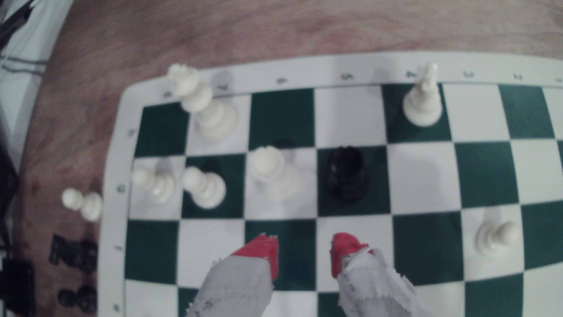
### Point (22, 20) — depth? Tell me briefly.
Close to 34.1 cm.

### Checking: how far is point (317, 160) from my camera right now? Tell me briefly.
About 20.1 cm from the camera.

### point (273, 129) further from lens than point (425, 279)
Yes

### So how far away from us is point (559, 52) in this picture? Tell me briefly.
Roughly 19.4 cm from the viewpoint.

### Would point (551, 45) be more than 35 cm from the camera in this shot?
No

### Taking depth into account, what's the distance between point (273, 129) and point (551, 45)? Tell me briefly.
Best guess: 21.3 cm.

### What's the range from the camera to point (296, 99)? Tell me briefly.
Roughly 21.6 cm.

